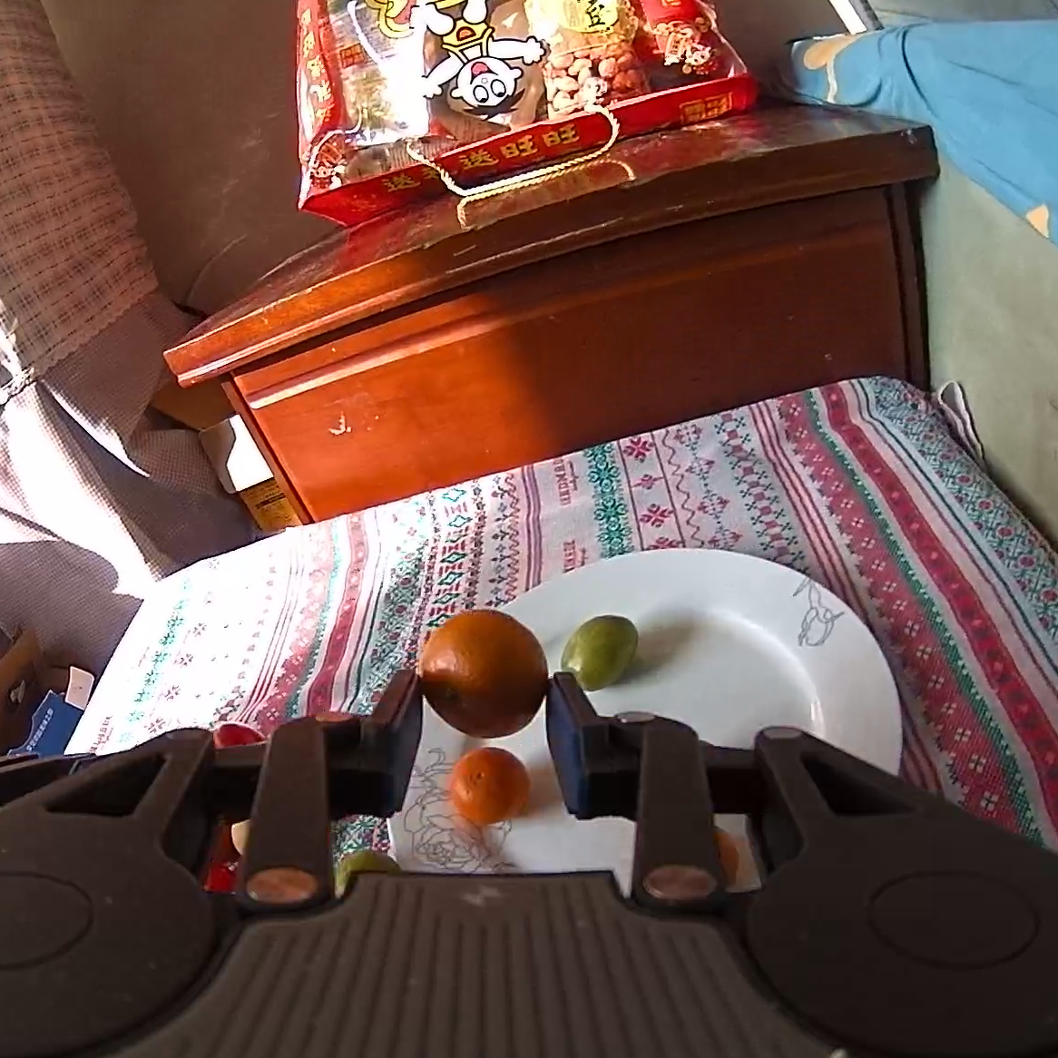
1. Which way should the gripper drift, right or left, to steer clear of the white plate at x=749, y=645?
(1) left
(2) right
(1) left
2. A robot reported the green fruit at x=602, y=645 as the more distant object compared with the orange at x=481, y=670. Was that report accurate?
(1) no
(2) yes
(2) yes
